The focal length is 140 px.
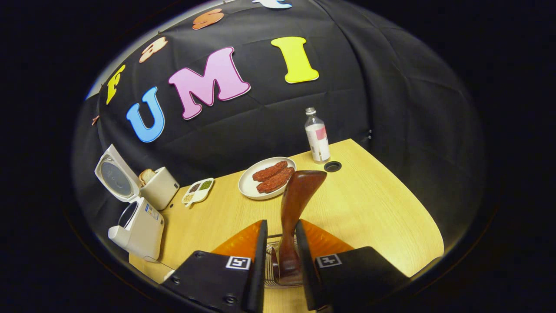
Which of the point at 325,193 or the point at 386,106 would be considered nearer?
the point at 325,193

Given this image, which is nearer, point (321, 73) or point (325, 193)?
point (325, 193)

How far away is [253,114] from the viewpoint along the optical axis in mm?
588

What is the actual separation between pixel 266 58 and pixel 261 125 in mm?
368

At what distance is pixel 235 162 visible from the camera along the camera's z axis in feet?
2.287

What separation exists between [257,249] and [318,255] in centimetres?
4.4

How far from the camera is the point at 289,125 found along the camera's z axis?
62.9 cm

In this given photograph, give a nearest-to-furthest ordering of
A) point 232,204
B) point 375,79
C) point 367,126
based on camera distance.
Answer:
point 232,204
point 375,79
point 367,126

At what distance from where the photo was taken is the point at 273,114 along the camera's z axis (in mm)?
595

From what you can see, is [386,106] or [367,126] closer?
[386,106]

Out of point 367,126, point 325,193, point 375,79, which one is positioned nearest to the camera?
point 325,193

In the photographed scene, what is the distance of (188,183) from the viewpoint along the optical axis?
72.7 cm

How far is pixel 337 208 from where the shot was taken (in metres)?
0.270

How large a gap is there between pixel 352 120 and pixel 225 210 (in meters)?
0.746

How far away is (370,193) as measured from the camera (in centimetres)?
26.5

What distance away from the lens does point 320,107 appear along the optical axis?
598 mm

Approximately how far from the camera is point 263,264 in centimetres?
6.6

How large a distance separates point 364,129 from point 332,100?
28.4 centimetres

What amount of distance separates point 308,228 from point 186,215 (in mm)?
510

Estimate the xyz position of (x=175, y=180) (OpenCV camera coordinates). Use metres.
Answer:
(-0.592, 0.134, 0.637)

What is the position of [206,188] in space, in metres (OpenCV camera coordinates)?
(-0.303, 0.137, 0.524)

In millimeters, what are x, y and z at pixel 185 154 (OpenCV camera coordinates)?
(-505, -30, 641)

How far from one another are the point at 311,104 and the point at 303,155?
0.289 metres
